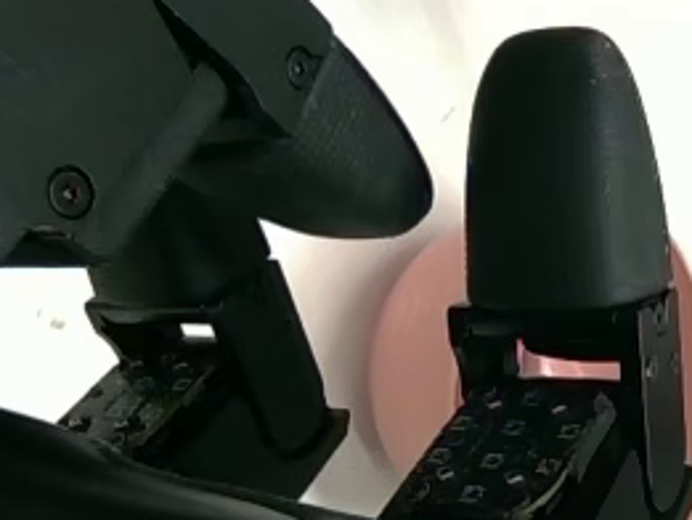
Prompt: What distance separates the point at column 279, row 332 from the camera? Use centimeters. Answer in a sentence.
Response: The distance from the camera to the point at column 279, row 332 is 13.9cm.

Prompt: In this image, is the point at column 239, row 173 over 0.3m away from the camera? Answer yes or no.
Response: No.

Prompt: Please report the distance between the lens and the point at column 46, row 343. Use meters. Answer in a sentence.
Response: The z-distance from the camera to the point at column 46, row 343 is 0.276m.

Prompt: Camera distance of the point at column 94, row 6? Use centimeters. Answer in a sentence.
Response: The camera is separated from the point at column 94, row 6 by 8.7cm.

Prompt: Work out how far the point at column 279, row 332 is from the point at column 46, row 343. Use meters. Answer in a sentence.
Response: A string stretched from the point at column 279, row 332 to the point at column 46, row 343 would measure 0.151m.

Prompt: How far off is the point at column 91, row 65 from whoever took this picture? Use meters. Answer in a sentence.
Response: The point at column 91, row 65 has a depth from the camera of 0.087m.

